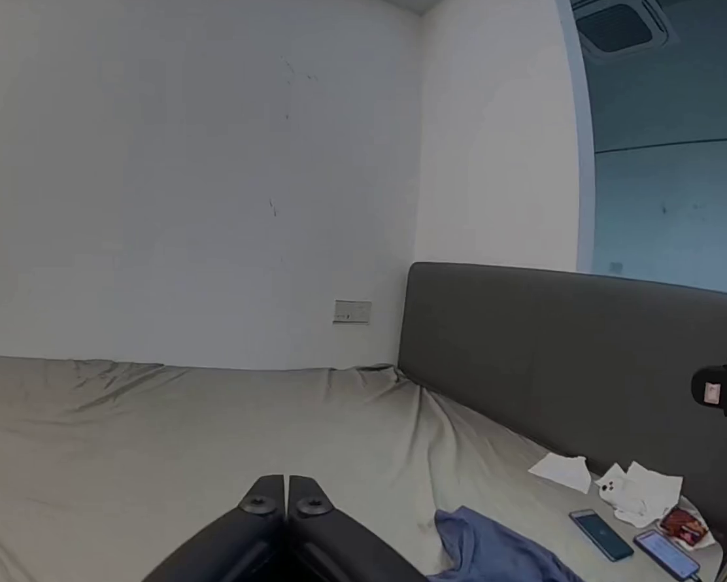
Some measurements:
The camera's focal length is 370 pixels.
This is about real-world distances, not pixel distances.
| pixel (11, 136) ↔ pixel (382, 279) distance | 5.5 feet. |
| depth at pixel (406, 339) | 5.4 feet. |
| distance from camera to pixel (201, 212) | 4.2 feet. |
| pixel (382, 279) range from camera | 5.5 feet. |
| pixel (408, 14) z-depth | 5.4 feet. |
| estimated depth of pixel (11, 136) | 2.8 feet. |
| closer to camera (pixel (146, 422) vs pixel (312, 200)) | Pixel (146, 422). |
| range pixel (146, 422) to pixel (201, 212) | 2.6 feet. |
